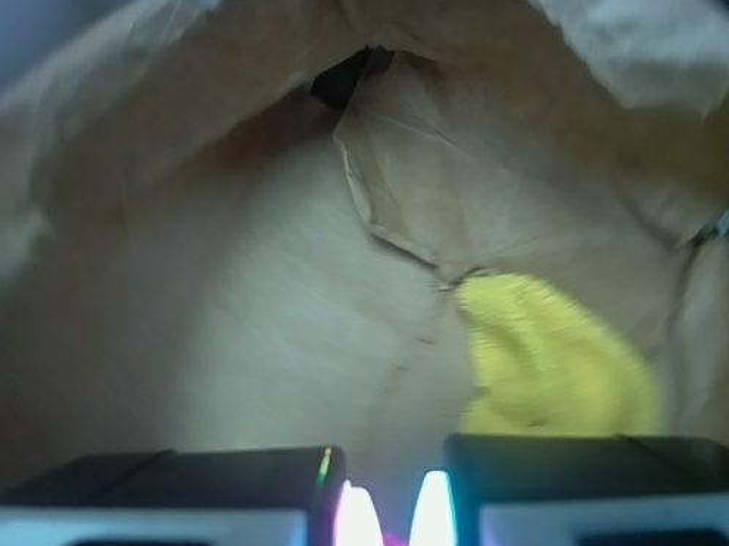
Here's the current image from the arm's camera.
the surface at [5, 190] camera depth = 9.3cm
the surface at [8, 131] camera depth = 8.9cm
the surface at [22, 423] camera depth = 13.4cm
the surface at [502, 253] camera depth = 18.9cm
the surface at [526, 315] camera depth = 15.5cm
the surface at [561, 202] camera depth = 19.5cm
